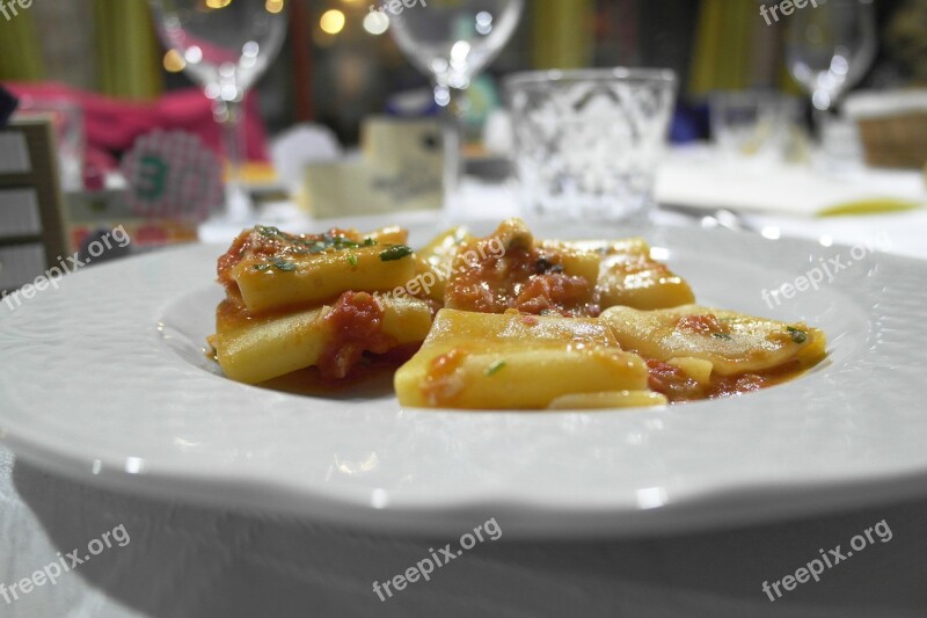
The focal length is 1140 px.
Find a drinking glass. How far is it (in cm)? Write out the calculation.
Pixel: (590, 140)
Endpoints: (520, 187), (676, 81)
Size in pixels = √((676 - 520)² + (187 - 81)²) = 189 px
Real size ≈ 9.4 cm
Distance from the camera = focal length × real size / size in pixels = 1140 × 9.4 / 189 = 56.7 cm
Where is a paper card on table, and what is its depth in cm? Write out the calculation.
Pixel: (381, 173)
Endpoints: (308, 202), (440, 150)
Size in pixels = √((440 - 308)² + (202 - 150)²) = 142 px
Real size ≈ 7.5 cm
Distance from the camera = focal length × real size / size in pixels = 1140 × 7.5 / 142 = 60.2 cm
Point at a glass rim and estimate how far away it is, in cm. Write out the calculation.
Pixel: (591, 75)
Endpoints: (503, 78), (674, 73)
Size in pixels = √((674 - 503)² + (78 - 73)²) = 171 px
Real size ≈ 8.4 cm
Distance from the camera = focal length × real size / size in pixels = 1140 × 8.4 / 171 = 56.0 cm
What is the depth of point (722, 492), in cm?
26.1
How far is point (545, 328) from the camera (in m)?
0.34
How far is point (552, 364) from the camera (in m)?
0.32
